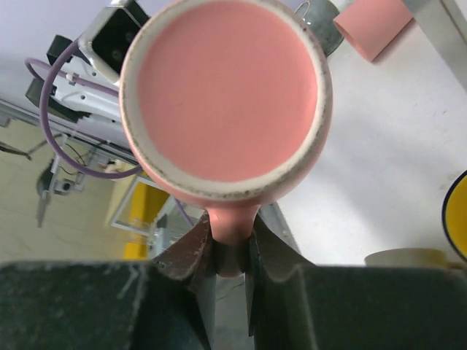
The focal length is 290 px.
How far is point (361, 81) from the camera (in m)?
0.45
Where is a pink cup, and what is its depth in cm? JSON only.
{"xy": [226, 98], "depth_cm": 7.8}
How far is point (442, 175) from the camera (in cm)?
29.5
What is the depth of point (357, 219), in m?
0.36
